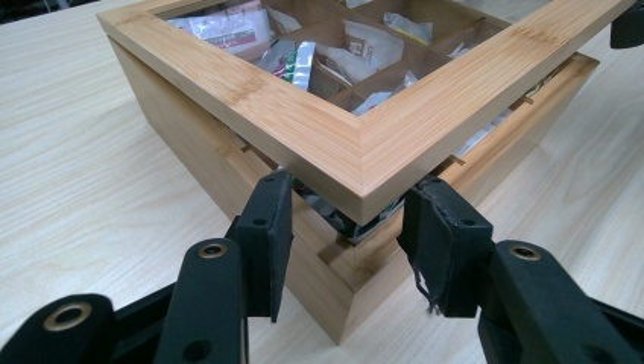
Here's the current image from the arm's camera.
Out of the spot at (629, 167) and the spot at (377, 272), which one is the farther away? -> the spot at (629, 167)
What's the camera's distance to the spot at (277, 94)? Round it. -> approximately 12 cm
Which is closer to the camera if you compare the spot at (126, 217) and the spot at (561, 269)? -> the spot at (561, 269)
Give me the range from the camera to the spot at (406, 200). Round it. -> approximately 10 cm
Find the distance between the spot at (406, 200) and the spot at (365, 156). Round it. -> approximately 2 cm
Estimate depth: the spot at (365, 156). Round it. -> approximately 9 cm
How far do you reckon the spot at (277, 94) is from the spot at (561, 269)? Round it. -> approximately 9 cm
